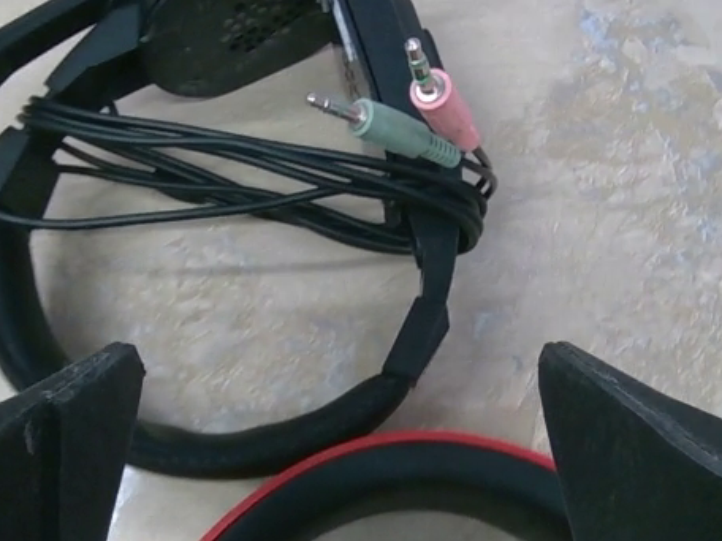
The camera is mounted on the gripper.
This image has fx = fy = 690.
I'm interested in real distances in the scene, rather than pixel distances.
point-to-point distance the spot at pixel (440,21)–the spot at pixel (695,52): 0.106 m
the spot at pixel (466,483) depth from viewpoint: 0.187 m
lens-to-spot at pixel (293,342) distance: 0.237 m
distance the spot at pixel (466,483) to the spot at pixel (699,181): 0.156 m
